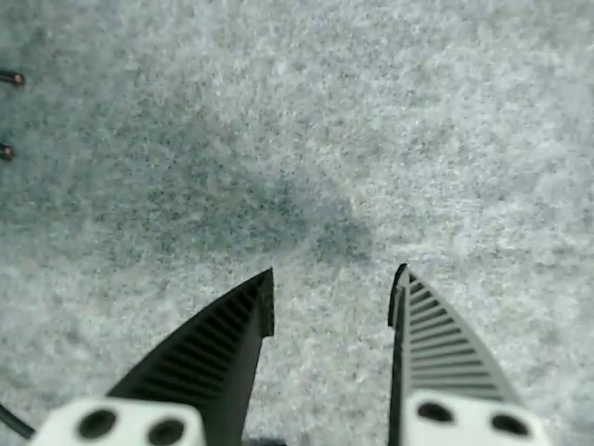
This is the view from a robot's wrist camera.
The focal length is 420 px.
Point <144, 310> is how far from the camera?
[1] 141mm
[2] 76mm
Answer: [1] 141mm
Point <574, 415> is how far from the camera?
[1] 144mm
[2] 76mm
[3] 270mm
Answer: [1] 144mm
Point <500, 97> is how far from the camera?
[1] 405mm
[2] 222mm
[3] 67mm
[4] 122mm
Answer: [4] 122mm
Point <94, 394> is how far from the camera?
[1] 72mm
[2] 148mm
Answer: [2] 148mm
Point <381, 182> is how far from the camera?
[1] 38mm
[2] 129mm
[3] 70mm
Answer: [2] 129mm
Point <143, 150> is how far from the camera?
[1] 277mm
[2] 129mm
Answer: [2] 129mm
